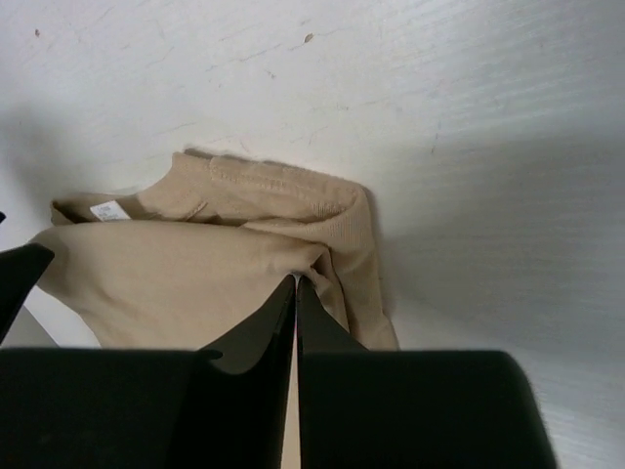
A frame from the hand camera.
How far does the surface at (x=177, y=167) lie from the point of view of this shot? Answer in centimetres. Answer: 17.5
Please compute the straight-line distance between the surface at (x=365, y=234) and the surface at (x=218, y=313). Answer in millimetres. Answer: 101
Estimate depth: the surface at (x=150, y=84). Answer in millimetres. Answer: 162
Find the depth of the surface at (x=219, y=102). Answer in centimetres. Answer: 14.8
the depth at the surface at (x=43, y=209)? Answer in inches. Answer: 12.2
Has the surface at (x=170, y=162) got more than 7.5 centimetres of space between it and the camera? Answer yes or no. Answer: yes
